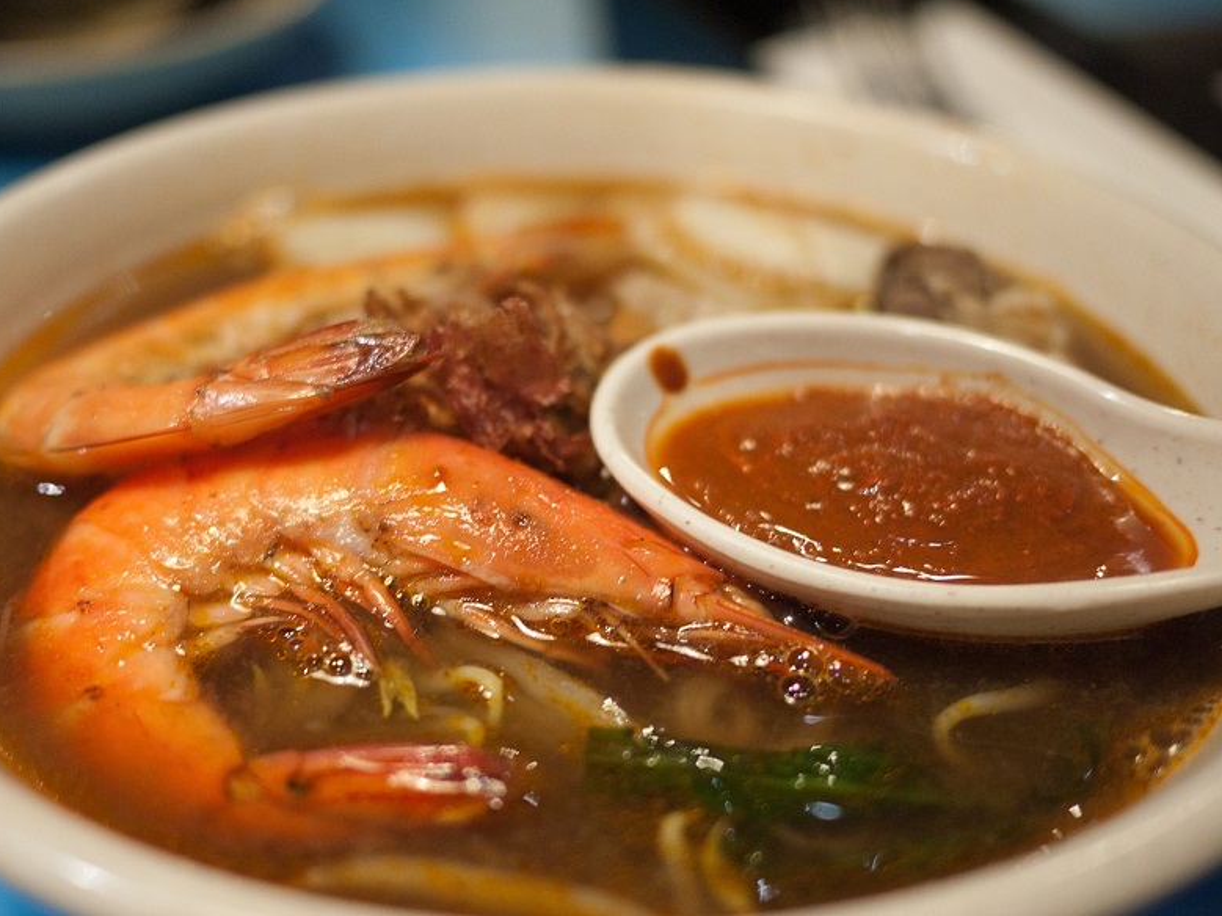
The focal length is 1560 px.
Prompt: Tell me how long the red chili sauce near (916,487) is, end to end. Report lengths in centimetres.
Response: ~6.6 cm

